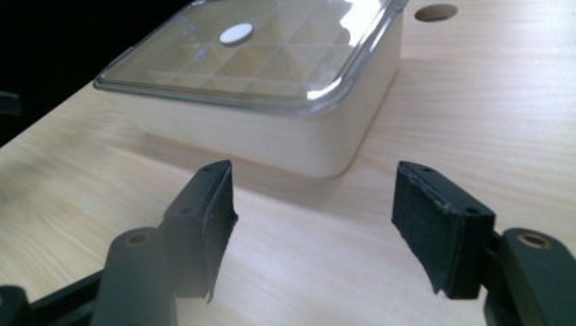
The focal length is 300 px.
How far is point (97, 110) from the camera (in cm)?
45.7
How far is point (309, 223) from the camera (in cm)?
22.2
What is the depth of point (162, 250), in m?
0.062
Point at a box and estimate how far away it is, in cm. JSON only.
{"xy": [272, 136], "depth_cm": 22.3}
